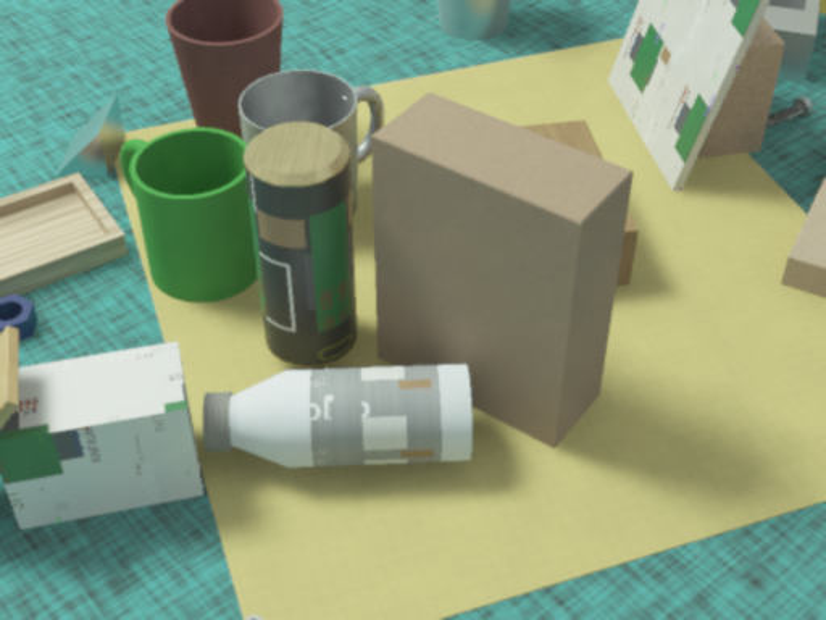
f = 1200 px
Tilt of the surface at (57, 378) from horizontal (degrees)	0
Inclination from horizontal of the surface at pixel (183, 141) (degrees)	89
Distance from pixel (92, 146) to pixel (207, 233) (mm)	159
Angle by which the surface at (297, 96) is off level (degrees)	89
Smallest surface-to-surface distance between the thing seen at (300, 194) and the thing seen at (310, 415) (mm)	32
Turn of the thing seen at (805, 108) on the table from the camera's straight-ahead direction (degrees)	58
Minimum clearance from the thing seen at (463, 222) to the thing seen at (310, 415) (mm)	4
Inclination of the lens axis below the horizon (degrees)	43
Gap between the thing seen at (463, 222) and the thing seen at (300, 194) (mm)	15
